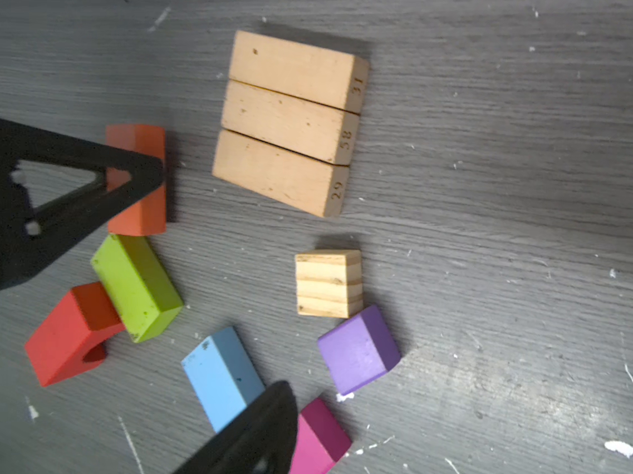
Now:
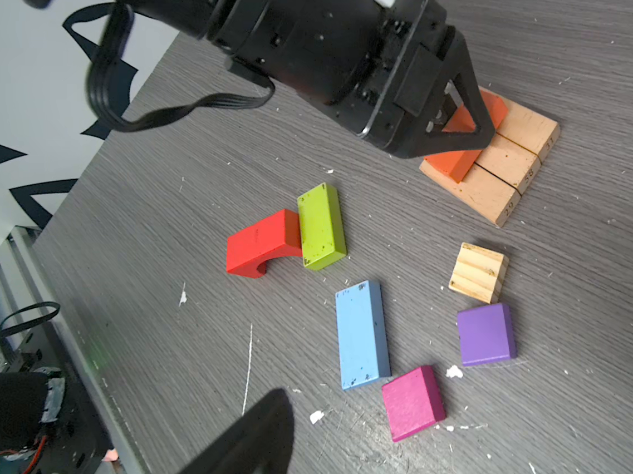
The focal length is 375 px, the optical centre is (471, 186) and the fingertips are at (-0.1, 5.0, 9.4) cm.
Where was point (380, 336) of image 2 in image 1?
[251, 388]
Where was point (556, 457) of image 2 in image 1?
[468, 443]
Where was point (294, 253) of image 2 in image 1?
[117, 331]
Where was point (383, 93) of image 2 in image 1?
out of view
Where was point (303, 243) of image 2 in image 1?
[121, 316]
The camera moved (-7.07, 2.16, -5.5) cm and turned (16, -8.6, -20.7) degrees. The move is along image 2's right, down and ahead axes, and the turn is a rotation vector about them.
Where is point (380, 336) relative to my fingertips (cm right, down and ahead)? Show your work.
Match in image 1: (251, 388)
Lens distortion: small
Without the rotation = (251, 388) rotated by (-16, 8.6, 20.7) degrees = (212, 422)
Shift in x = 212 - 380 = -168 px
Pixels from centre = 212 - 471 = -259 px
Depth = (focal length · move right - pixels from centre · move ahead) / shift = (375 · (-7.07) - (-259) · (-5.5)) / (-168) = (-2651.25 - 1424.5) / (-168) = -4075.75 / (-168) = 24.3 cm
Right of the camera ≈ -5.8 cm
Down from the camera ≈ 9.0 cm
Offset = (right, down, depth) - fingertips = (-5.8, 9.0, 24.3) - (-0.1, 5.0, 9.4) = (-5.7, 4.0, 14.9) cm
Would closing now pinch that exact spot? no
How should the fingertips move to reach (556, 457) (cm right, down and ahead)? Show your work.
Match in image 1: (468, 443)
Lens distortion: small
Without the rotation = (468, 443) rotated by (-16, 8.6, 20.7) degrees = (392, 619)
Shift in x = 392 - 556 = -164 px
Pixels from centre = 392 - 471 = -79 px
Depth = (focal length · move right - pixels from centre · move ahead) / shift = (375 · (-7.07) - (-79) · (-5.5)) / (-164) = (-2651.25 - 434.5) / (-164) = -3085.75 / (-164) = 18.8 cm
Right of the camera ≈ 4.3 cm
Down from the camera ≈ 12.7 cm
Offset = (right, down, depth) - fingertips = (4.3, 12.7, 18.8) - (-0.1, 5.0, 9.4) = (4.4, 7.7, 9.4) cm
Would closing now pinch that exact spot? no
